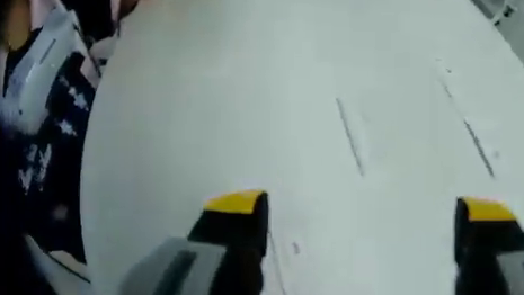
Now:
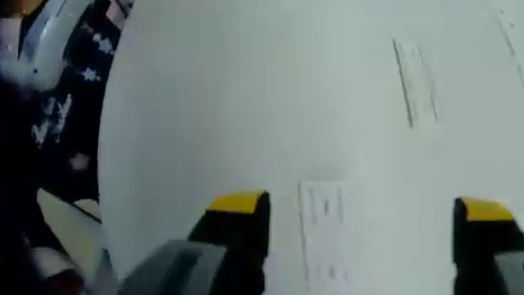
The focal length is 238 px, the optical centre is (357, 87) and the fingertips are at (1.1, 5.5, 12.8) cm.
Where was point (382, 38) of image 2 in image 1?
[328, 99]
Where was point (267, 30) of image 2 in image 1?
[228, 95]
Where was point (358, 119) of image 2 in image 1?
[312, 172]
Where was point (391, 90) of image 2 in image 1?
[339, 144]
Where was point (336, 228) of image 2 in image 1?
[306, 265]
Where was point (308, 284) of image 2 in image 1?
out of view
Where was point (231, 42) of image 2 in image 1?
[197, 105]
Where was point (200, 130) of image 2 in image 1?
[173, 184]
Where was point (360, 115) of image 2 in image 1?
[313, 168]
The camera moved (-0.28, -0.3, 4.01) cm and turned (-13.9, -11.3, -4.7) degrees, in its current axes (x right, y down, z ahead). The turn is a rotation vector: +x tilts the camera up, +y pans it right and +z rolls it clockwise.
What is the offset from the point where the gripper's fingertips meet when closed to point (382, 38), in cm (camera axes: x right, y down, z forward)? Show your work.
In image 1: (328, 99)
Lens distortion: small
Corrected for the turn = (328, 99) rotated by (13.9, 11.3, 4.7) degrees = (377, 40)
Parallax in x = 377 - 382 = -5 px, too small to triangulate
Depth by eye ~ 26.4 cm
Right of the camera = (x - centre x) * depth / focal length = (382 - 357) * 26.4 / 238 = 2.8 cm
Down from the camera = (y - centre y) * depth / focal length = (38 - 87) * 26.4 / 238 = -5.4 cm
Offset = (right, down, depth) - fingertips = (2.8, -5.4, 26.4) - (1.1, 5.5, 12.8) = (1.7, -10.9, 13.6) cm
If I closed now, would that point be between the fingertips? no
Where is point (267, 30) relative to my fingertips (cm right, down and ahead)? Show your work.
In image 1: (228, 95)
Lens distortion: too large to triangulate
Depth by eye ~ 22.7 cm
Right of the camera ~ -9.3 cm
Down from the camera ~ -5.9 cm
Offset = (right, down, depth) - fingertips = (-9.3, -5.9, 22.7) - (1.1, 5.5, 12.8) = (-10.4, -11.4, 9.9) cm
If I closed now, would that point be between the fingertips? no
